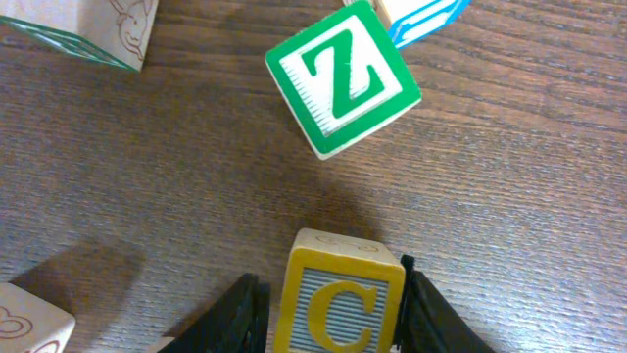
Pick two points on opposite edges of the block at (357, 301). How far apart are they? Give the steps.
Actual size ≈ 2.8 cm
Opposite edges: (284, 289), (398, 308)
Apparent size = √((398 − 284)² + (308 − 289)²) = 116 px
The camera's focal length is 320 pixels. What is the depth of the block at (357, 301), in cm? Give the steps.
Distance = focal length × actual size ÷ apparent size = 320 × 2.8 ÷ 116 = 7.7 cm
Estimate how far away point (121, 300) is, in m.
0.113
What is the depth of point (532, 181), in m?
0.109
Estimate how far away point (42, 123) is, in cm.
11.4
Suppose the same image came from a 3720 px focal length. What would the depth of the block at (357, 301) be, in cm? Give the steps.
Distance = focal length × actual size ÷ apparent size = 3720 × 2.8 ÷ 116 = 89.8 cm
